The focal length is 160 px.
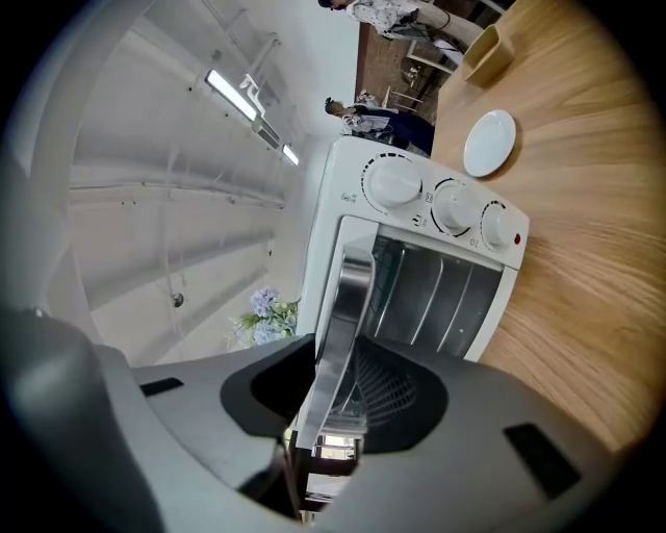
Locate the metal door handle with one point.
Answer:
(349, 312)

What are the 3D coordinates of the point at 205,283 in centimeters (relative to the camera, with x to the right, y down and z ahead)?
(-296.6, 51.6, 292.4)

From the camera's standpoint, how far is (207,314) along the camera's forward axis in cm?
307.2

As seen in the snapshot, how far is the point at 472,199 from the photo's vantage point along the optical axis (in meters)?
0.104

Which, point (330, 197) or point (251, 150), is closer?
point (330, 197)

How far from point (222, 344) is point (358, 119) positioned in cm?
599.4

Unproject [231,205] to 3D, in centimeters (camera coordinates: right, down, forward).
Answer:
(-242.7, -127.9, 311.7)

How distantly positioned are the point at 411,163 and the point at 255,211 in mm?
4960

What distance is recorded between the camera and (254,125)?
206.4 centimetres

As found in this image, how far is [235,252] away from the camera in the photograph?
12.527 feet

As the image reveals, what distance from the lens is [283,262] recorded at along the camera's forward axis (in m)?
6.238

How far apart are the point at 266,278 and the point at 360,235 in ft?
22.436

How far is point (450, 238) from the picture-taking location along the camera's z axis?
124 mm

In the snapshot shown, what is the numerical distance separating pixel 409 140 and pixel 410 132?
4.50 inches

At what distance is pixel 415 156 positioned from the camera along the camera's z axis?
0.367 ft

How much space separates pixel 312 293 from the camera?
14.3 cm

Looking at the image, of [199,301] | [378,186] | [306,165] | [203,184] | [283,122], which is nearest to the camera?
[378,186]

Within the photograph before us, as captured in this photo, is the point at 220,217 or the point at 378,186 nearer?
the point at 378,186
